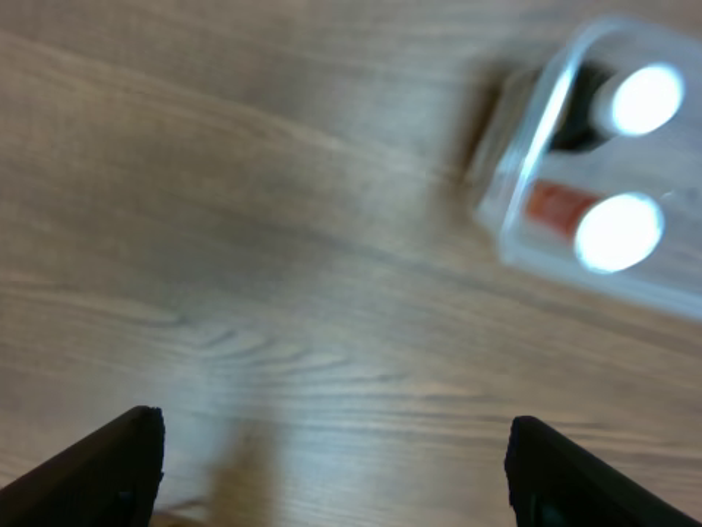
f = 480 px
<question>Check whether the distance from the camera to the point at (502, 379) exceeds 200 millimeters.
A. Yes
B. No</question>
<answer>A. Yes</answer>
<question>The point at (126, 255) — depth?
A. 342 millimeters
B. 3540 millimeters
C. 746 millimeters
D. 1625 millimeters</question>
<answer>A. 342 millimeters</answer>
<question>quick q: the point at (263, 139) under 650 millimeters from the cam?
A. Yes
B. No</question>
<answer>A. Yes</answer>
<question>Between the point at (321, 496) and the point at (433, 246), what's the distance?
A. 100 millimeters
B. 370 millimeters
C. 239 millimeters
D. 155 millimeters</question>
<answer>C. 239 millimeters</answer>
<question>How far away does the point at (433, 246) sit from the point where this was shot?
A. 222 millimeters
B. 359 millimeters</question>
<answer>B. 359 millimeters</answer>
